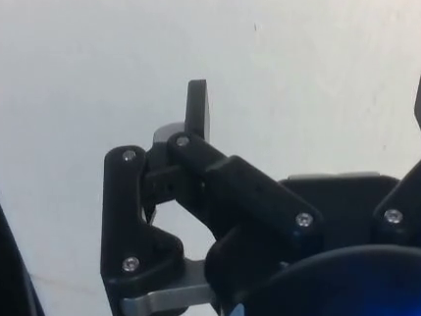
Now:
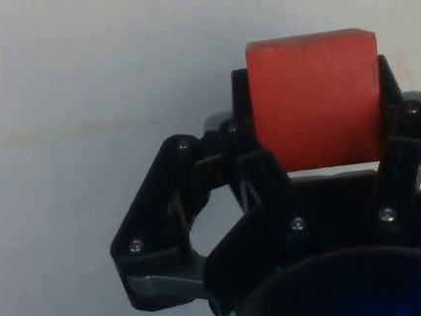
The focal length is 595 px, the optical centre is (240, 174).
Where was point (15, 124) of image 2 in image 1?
out of view
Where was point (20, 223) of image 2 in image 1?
out of view
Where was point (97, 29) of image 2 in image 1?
out of view
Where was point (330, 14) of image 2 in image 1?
out of view
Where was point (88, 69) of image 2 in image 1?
out of view
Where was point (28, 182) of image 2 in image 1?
out of view
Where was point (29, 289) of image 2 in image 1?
out of view
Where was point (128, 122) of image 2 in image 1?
out of view
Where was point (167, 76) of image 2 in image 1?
out of view
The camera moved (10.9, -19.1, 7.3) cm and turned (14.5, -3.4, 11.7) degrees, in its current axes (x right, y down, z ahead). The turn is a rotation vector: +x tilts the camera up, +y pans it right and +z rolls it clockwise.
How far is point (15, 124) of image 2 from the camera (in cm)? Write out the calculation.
Match in image 1: out of view, so can't triangulate
Depth by eye ≈ 38.2 cm
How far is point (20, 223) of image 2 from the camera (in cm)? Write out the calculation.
Match in image 1: out of view, so can't triangulate
Depth by eye ≈ 41.0 cm
